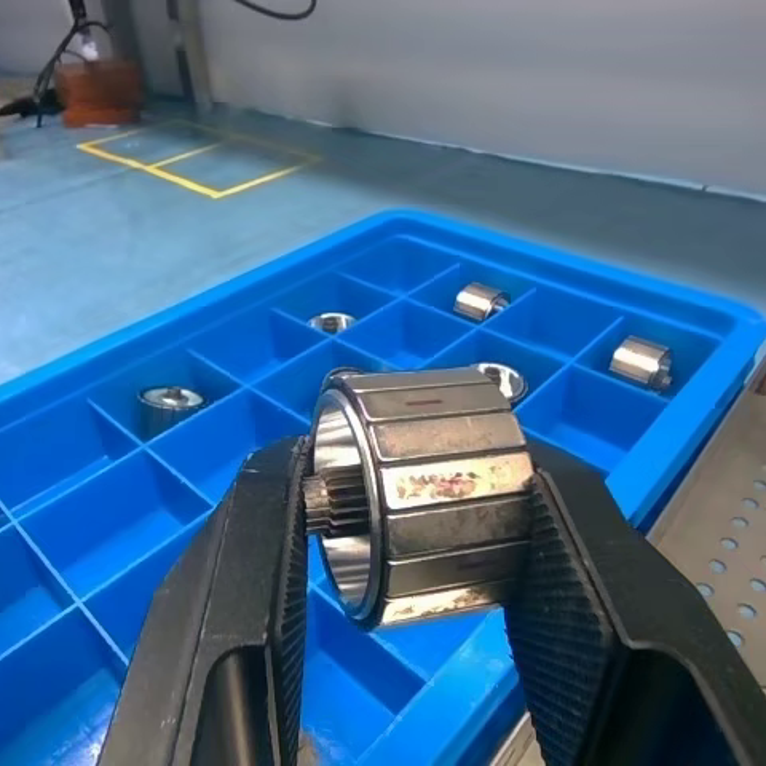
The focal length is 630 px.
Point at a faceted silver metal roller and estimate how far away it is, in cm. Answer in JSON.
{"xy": [418, 482], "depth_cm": 7.7}
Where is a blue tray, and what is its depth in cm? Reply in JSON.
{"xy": [21, 607], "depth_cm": 24.0}
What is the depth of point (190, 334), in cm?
32.1
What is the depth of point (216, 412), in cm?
28.2
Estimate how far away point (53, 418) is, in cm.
28.0
